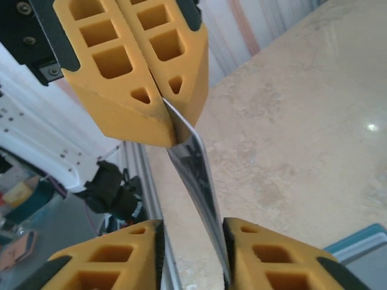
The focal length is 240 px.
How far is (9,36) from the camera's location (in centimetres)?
10.7

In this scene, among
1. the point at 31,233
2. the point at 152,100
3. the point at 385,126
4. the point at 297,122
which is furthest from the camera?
the point at 31,233

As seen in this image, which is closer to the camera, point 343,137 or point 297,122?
point 343,137

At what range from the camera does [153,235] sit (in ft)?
0.25

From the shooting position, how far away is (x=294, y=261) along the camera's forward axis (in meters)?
0.06

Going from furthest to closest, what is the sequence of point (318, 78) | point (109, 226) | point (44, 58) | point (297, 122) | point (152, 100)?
1. point (109, 226)
2. point (318, 78)
3. point (297, 122)
4. point (44, 58)
5. point (152, 100)

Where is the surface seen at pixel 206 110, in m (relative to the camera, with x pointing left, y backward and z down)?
(-0.041, -0.656, -0.090)

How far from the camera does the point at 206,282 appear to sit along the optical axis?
1.173 feet

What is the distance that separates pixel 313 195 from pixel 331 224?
5.0 centimetres

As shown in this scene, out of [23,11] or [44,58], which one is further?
[44,58]

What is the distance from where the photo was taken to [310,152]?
1.323ft

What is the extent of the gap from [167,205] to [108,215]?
190 mm

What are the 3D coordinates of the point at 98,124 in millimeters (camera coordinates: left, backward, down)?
(36, -91, -7)

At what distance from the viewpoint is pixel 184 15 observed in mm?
85

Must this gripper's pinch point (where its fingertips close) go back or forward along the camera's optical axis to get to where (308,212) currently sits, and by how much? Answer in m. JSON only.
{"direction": "forward", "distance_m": 0.249}

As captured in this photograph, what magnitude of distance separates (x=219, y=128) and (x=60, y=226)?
1.758 ft

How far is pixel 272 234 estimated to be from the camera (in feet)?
0.25

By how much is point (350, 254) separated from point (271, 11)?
69.3 centimetres

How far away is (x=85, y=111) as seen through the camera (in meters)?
0.72

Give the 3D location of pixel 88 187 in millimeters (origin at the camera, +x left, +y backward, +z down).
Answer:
(188, -427, 78)

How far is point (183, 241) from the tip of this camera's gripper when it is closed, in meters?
0.36

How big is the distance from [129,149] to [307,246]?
28.36 inches

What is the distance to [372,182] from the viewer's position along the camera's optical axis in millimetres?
323

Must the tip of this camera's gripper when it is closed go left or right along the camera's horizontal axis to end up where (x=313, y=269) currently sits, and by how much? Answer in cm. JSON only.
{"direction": "right", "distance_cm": 2.9}

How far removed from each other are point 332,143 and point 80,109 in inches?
25.81

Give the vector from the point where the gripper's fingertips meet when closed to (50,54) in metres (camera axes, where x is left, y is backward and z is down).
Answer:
(0.074, -0.029, -0.080)

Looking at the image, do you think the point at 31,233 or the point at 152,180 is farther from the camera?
the point at 31,233
